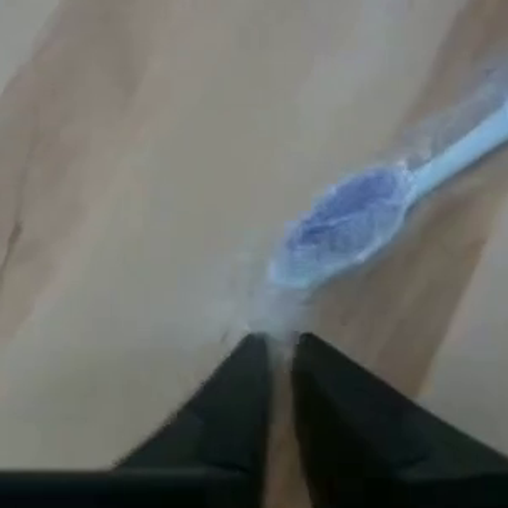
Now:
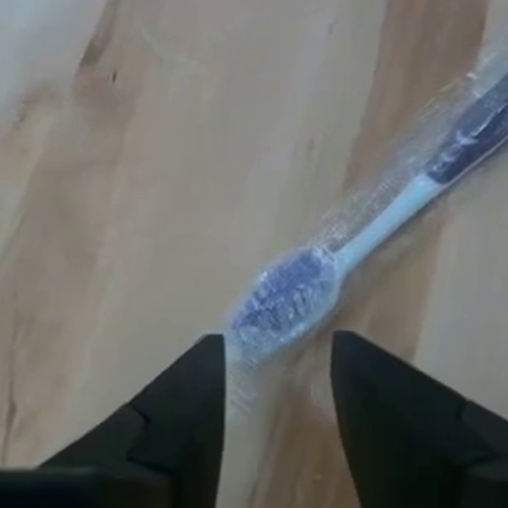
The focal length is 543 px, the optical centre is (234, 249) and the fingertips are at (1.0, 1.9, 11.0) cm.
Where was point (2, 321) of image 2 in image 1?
[18, 135]
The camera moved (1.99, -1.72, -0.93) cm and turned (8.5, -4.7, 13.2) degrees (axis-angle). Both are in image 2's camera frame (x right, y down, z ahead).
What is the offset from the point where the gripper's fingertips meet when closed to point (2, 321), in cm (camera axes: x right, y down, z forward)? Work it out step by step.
In image 1: (18, 135)
Lens distortion: small
Without the rotation = (18, 135) rotated by (-8.5, 4.7, -13.2) degrees = (60, 263)
Shift in x = 60 - 2 = 58 px
Pixels from centre = 60 - 234 = -174 px
Depth = (focal length * move right - pixels from centre * move ahead) / shift = (543 * 1.99 - (-174) * (-0.93)) / 58 = (1080.57 - 161.82) / 58 = 918.75 / 58 = 15.8 cm
Right of the camera = (x - centre x) * depth / focal length = (2 - 234) * 15.8 / 543 = -6.8 cm
Down from the camera = (y - centre y) * depth / focal length = (321 - 249) * 15.8 / 543 = 2.1 cm
From the fingertips = (right, down, depth) - fingertips = (-6.8, 2.1, 15.8) - (1.0, 1.9, 11.0) = (-7.8, 0.2, 4.8) cm
Between the fingers? no
